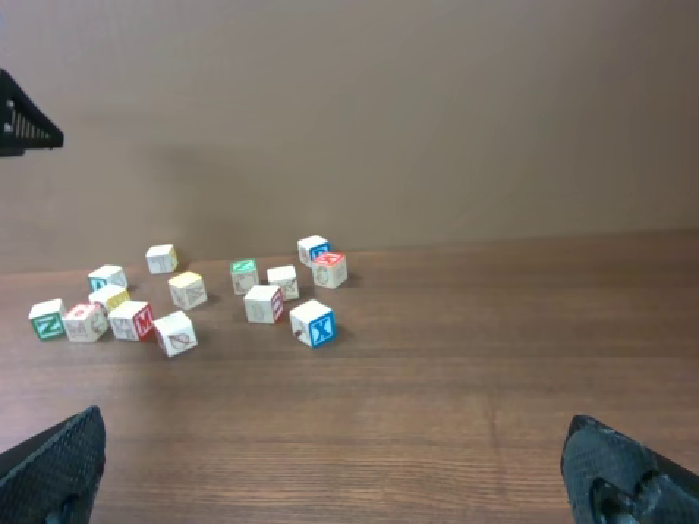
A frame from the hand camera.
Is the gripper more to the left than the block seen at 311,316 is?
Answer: nope
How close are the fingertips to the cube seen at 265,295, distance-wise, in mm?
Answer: 408 mm
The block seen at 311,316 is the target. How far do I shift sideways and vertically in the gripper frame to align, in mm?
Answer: 23 mm left, 160 mm down
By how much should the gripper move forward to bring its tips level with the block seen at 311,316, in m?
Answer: 0.314 m
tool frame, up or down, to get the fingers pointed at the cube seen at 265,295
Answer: down
